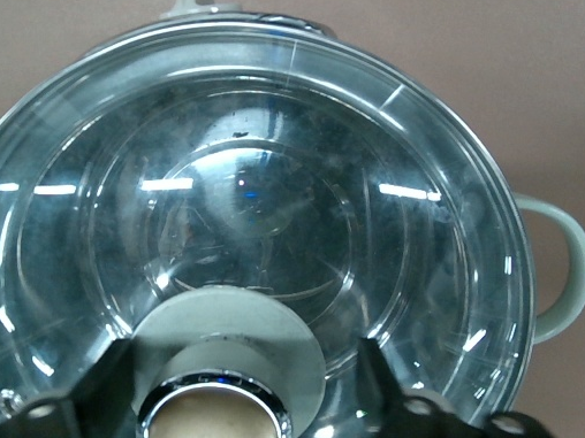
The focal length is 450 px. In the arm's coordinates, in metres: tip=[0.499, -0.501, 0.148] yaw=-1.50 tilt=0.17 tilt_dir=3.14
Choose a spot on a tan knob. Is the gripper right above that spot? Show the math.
Tan knob: at (217, 429)
Spot straight below the gripper: (245, 353)
Gap right in the image ≈ -0.005 m
Gap up in the image ≈ 0.001 m
Image right, in the arm's axes = (cos(yaw), sin(yaw)) = (cos(-1.50), sin(-1.50)) = (0.071, -0.997)
Image up, in the arm's axes = (-sin(yaw), cos(yaw)) = (0.997, 0.071)
Move = gap right * image right + gap up * image up = -0.005 * (0.071, -0.997) + 0.001 * (0.997, 0.071) = (0.001, 0.005) m
Goal = tip + move = (0.499, -0.501) + (0.001, 0.005) = (0.500, -0.496) m
Distance to move = sqrt(0.001^2 + 0.005^2) = 0.005 m
Lined up (within 0.02 m)? 0.005 < 0.02, so yes
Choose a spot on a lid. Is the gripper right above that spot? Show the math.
Lid: at (236, 192)
Spot straight below the gripper: (245, 353)
Gap right in the image ≈ -0.003 m
Gap up in the image ≈ 0.053 m
Image right, in the arm's axes = (cos(yaw), sin(yaw)) = (cos(-1.50), sin(-1.50)) = (0.071, -0.997)
Image up, in the arm's axes = (-sin(yaw), cos(yaw)) = (0.997, 0.071)
Move = gap right * image right + gap up * image up = -0.003 * (0.071, -0.997) + 0.053 * (0.997, 0.071) = (0.053, 0.007) m
Goal = tip + move = (0.499, -0.501) + (0.053, 0.007) = (0.552, -0.494) m
Distance to move = sqrt(0.053^2 + 0.007^2) = 0.053 m
Lined up (within 0.02 m)? 0.053 >= 0.02, so no
